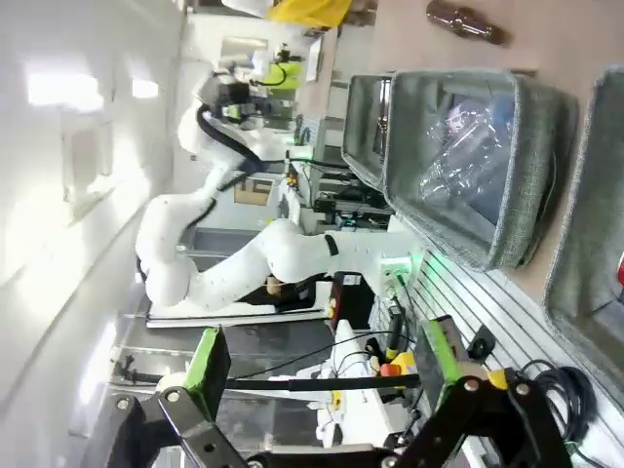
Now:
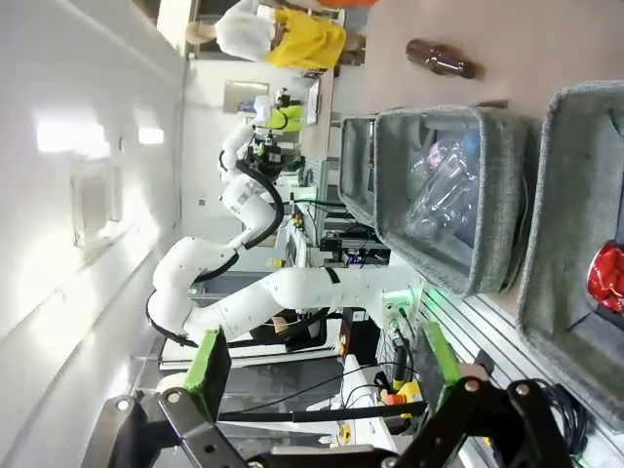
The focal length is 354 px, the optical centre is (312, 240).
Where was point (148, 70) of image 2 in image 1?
[145, 23]
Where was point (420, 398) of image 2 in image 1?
[415, 371]
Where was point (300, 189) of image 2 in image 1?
[296, 148]
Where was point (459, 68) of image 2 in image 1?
[487, 33]
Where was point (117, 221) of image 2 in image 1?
[107, 176]
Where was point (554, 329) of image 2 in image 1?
[577, 313]
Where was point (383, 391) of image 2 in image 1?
[374, 358]
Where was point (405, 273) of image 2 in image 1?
[405, 240]
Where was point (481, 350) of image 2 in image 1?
[482, 325]
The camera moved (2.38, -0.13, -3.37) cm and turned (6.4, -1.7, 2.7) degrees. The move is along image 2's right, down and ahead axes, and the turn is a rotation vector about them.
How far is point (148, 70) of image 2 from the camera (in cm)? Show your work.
Match in image 1: (145, 23)
Lens distortion: too large to triangulate
Depth ≈ 335.4 cm
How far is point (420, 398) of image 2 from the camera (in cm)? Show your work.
Match in image 1: (415, 371)
Lens distortion: too large to triangulate
Depth ≈ 81.6 cm
